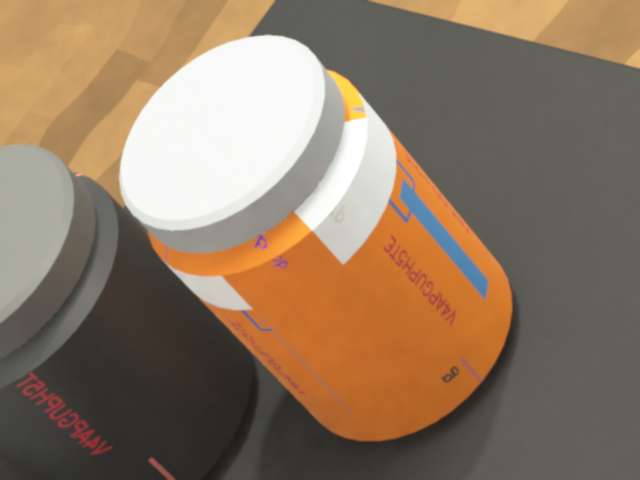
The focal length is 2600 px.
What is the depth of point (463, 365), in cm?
74.4
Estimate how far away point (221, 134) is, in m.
0.704
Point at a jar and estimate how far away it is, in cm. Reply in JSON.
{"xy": [316, 238], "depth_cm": 69.6}
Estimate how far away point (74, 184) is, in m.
0.751
